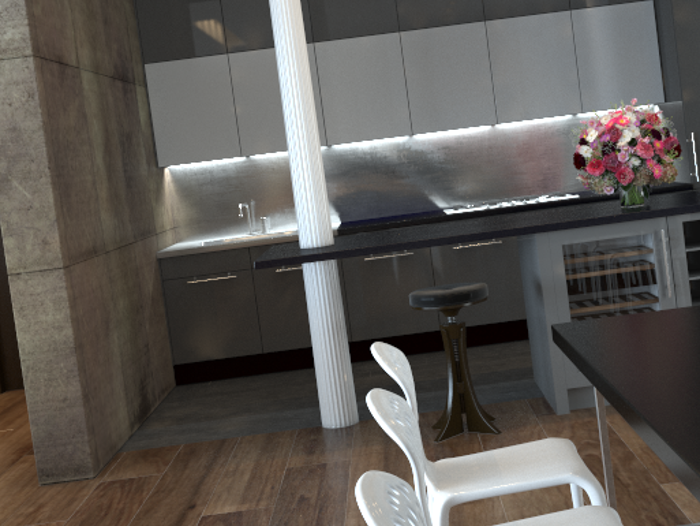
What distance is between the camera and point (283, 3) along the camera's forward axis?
20.0ft

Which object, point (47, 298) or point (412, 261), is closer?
point (47, 298)

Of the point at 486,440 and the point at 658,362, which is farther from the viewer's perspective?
the point at 486,440

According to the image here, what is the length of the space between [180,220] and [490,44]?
2570 mm

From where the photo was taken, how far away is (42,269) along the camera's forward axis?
5825mm

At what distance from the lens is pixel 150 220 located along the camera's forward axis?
8030 mm

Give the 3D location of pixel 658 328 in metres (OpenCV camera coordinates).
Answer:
(0.95, 0.20, 3.68)

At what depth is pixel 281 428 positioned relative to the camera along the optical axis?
21.2ft

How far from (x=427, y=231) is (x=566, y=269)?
815 millimetres

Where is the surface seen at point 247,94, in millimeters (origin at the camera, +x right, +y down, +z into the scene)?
(-707, -1165, 8398)

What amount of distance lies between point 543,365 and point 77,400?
2.33m

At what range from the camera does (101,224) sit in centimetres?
667

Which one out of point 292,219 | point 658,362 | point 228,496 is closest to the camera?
point 658,362

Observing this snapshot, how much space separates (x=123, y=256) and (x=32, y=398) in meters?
1.41

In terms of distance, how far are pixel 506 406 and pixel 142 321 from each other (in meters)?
2.40

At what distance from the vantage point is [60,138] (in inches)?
238

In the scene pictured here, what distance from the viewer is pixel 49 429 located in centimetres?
589

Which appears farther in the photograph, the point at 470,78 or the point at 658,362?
the point at 470,78

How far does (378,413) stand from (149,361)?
502 cm

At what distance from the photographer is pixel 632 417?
274cm

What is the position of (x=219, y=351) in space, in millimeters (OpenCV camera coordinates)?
(-869, 588, 8144)

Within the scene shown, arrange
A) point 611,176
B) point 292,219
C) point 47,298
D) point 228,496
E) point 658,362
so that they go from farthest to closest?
point 292,219 > point 611,176 > point 47,298 > point 228,496 > point 658,362

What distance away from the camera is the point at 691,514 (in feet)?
13.7
